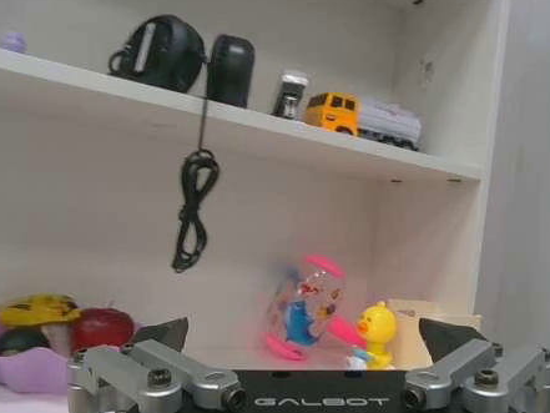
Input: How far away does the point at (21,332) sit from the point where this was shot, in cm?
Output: ~55.6 cm.
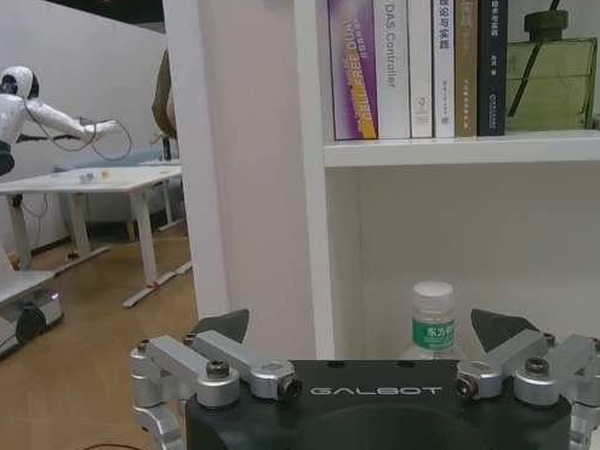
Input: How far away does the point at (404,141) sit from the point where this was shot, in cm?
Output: ~42.5 cm.
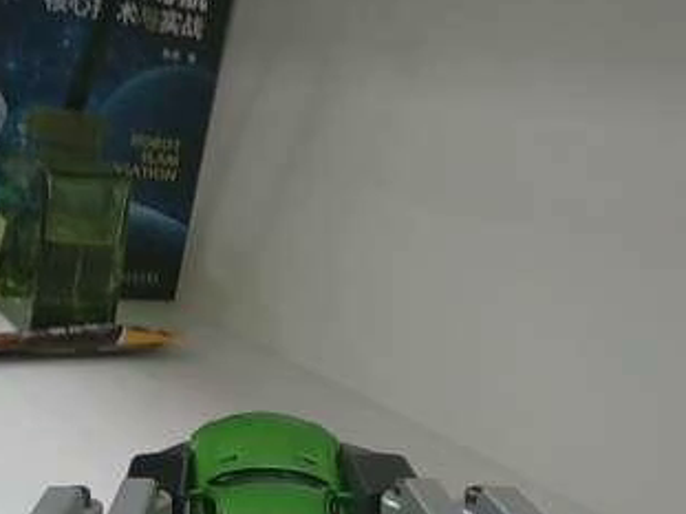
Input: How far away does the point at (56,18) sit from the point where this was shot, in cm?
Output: ~47.1 cm.
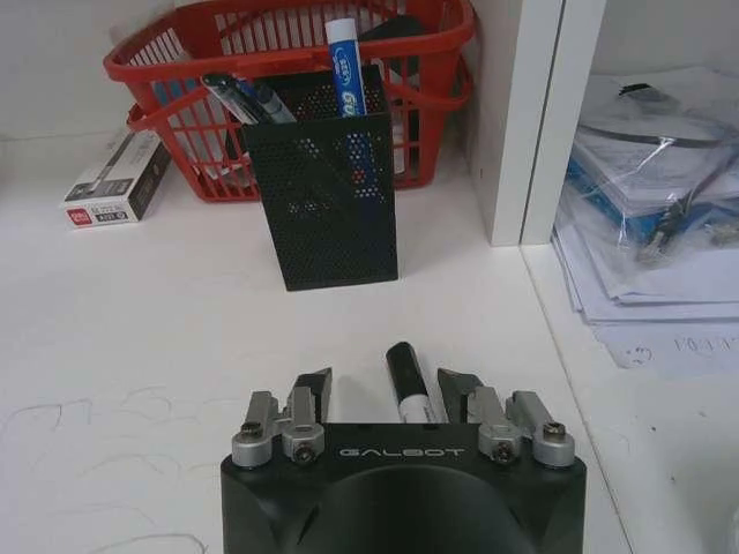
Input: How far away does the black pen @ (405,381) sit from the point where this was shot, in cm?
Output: ~21.6 cm.
